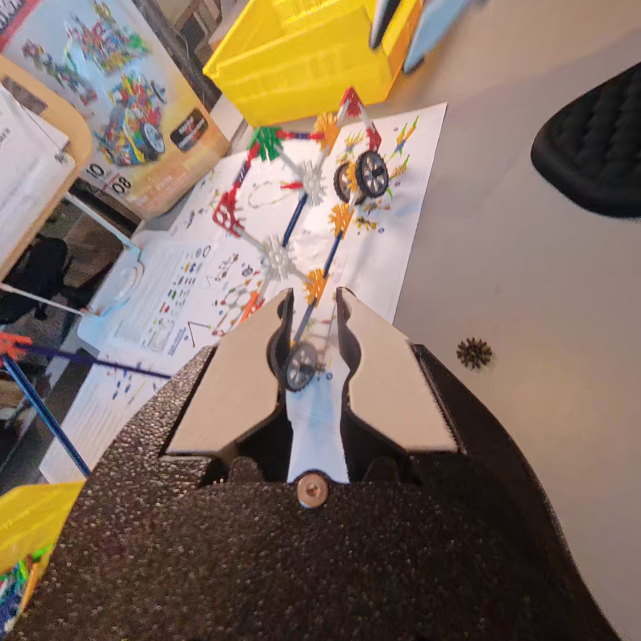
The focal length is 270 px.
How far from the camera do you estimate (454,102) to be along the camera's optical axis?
30.9 centimetres

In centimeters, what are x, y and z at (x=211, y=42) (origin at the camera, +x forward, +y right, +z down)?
(60.2, -24.3, -62.3)

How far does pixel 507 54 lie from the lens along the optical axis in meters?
0.30

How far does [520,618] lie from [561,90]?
1.293 ft

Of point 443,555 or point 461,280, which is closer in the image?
point 443,555

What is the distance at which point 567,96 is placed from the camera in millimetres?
251

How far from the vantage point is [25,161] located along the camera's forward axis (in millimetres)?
321

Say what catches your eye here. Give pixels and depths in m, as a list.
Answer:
- yellow parts bin [294, 69]: 0.363 m
- white instruction sheet [381, 260]: 0.271 m
- loose black connector [473, 353]: 0.204 m
- black padded seat [596, 149]: 0.202 m

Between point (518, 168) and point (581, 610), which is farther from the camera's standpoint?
point (518, 168)

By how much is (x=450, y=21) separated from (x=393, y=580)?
256mm

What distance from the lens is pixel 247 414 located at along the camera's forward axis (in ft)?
0.23

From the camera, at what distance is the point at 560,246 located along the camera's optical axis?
206mm

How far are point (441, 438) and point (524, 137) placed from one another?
1.050 feet

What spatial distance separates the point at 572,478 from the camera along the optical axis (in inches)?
6.17

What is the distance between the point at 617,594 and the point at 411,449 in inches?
7.13

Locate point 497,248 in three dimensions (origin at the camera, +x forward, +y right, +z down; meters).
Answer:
(0.226, 0.149, -0.061)

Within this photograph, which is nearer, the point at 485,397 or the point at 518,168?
the point at 485,397

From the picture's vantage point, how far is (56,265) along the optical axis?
153.3cm
